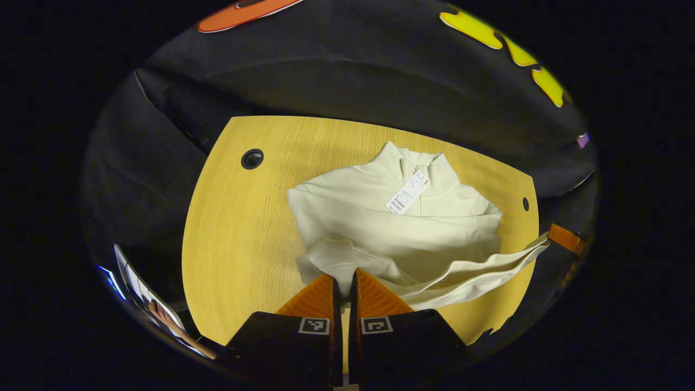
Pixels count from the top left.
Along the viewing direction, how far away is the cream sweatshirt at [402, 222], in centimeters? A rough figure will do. 30
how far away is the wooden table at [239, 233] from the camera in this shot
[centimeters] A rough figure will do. 28
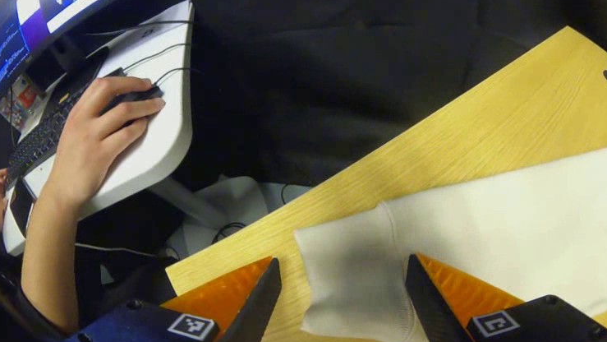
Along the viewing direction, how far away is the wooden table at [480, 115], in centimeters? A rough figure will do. 19
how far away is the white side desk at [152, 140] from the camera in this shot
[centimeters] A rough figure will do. 22
